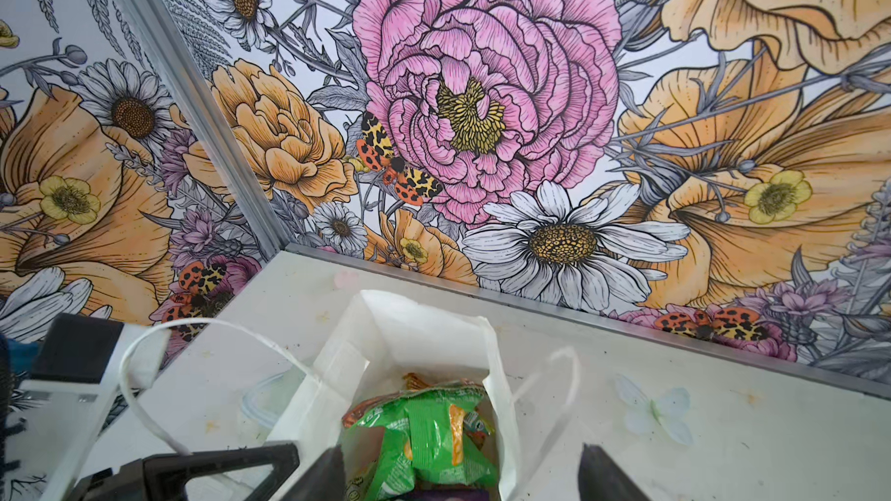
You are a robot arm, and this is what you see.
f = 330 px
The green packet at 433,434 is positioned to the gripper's left.
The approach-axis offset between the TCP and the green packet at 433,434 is 11.8 cm.
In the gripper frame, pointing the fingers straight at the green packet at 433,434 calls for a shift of 2.0 cm left and 13.2 cm down.
